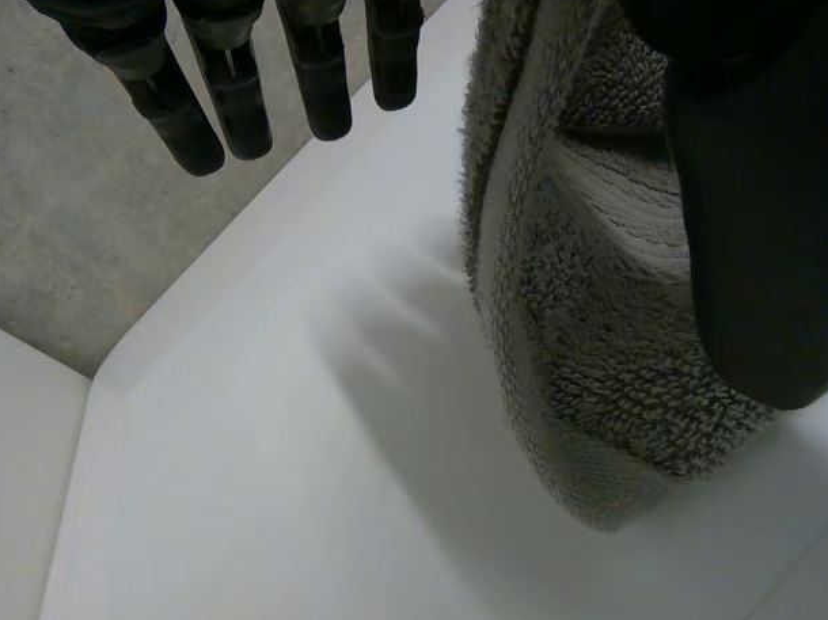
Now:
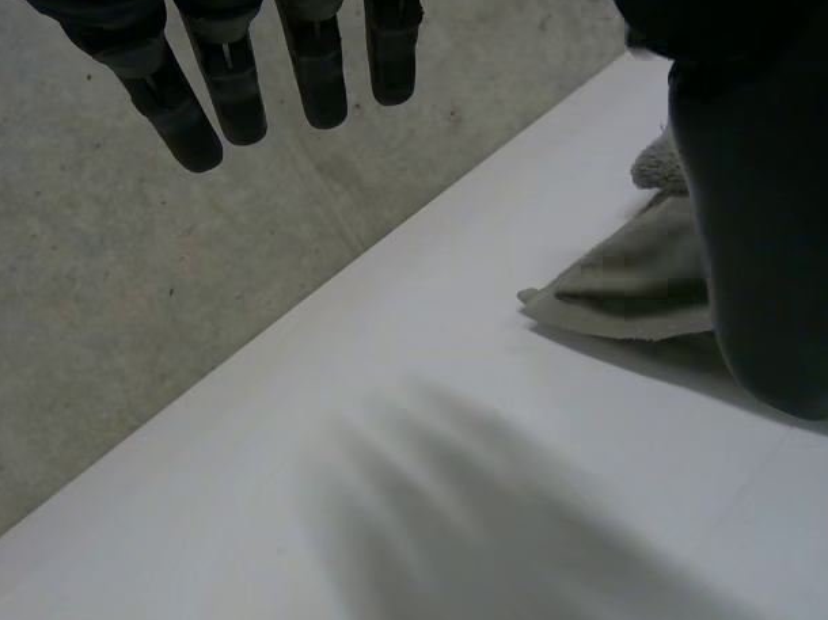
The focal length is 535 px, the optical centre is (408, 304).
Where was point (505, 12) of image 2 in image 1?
out of view
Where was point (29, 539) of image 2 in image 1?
[164, 318]
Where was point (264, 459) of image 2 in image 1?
[413, 183]
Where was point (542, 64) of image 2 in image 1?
out of view
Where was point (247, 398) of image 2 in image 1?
[362, 149]
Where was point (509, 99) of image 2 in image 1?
out of view
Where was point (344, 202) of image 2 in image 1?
out of view
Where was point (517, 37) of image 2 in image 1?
out of view
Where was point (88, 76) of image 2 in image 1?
out of view
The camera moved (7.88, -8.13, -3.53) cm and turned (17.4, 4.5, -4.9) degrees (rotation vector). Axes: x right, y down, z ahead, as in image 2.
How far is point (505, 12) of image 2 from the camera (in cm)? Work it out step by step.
Match in image 1: out of view, so can't triangulate
Depth by eye ≈ 73.0 cm
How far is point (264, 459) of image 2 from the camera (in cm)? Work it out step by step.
Match in image 1: (413, 183)
Lens distortion: small
With the camera's turn undone = (413, 183) rotated by (-17.4, -4.5, 4.9) degrees = (374, 346)
Shift in y = 346 - 459 = -113 px
Pixels from centre = 346 - 304 = 42 px
Depth = (focal length × move down - pixels from centre × move ahead) / shift = (535 × (-8.13) - 42 × (-3.53)) / (-113) = (-4349.55 - (-148.26)) / (-113) = -4201.29 / (-113) = 37.2 cm
